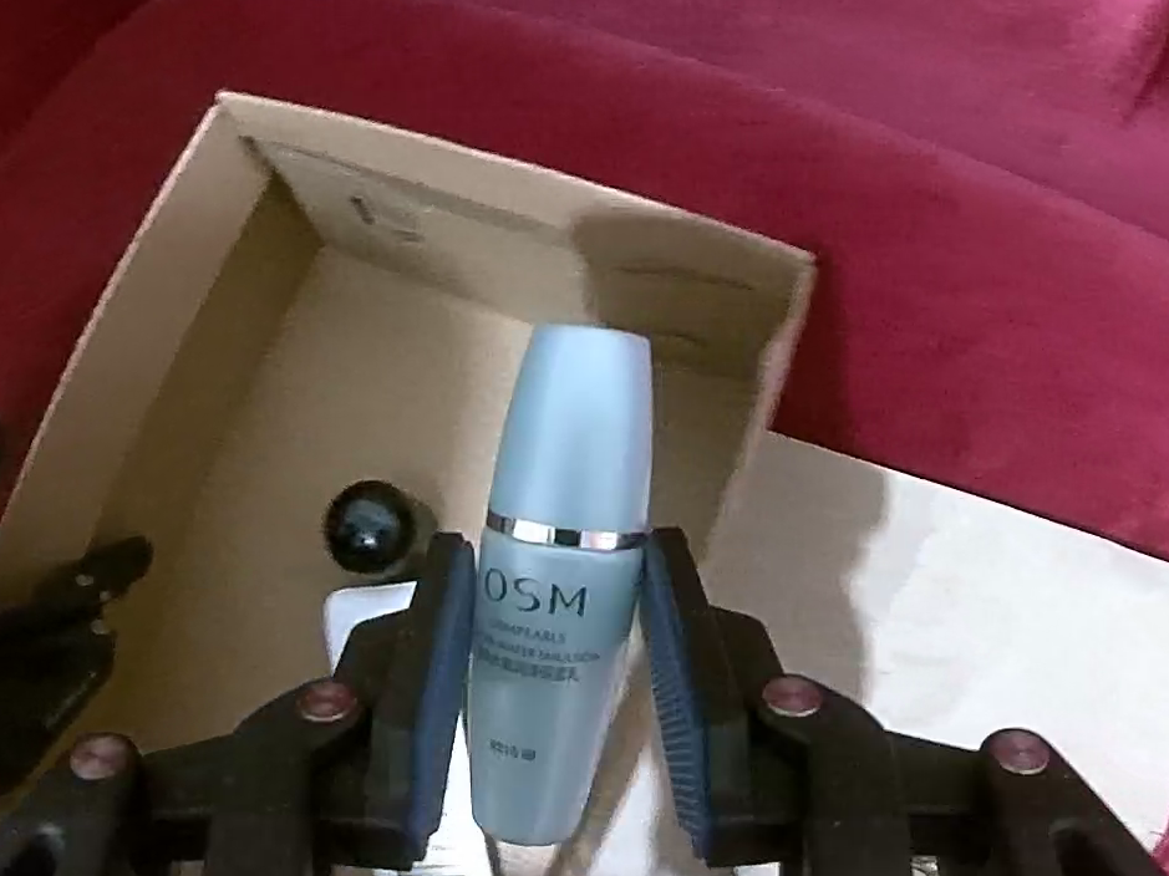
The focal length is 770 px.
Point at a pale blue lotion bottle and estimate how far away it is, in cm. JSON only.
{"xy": [567, 565], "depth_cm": 10.6}
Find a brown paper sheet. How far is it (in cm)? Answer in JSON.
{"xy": [1009, 602], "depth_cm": 25.2}
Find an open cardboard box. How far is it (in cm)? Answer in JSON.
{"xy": [162, 316], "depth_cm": 24.6}
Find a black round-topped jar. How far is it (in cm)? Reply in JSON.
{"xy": [370, 524], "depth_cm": 26.1}
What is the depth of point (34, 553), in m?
0.212
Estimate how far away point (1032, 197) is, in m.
0.327
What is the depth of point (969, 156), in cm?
34.3
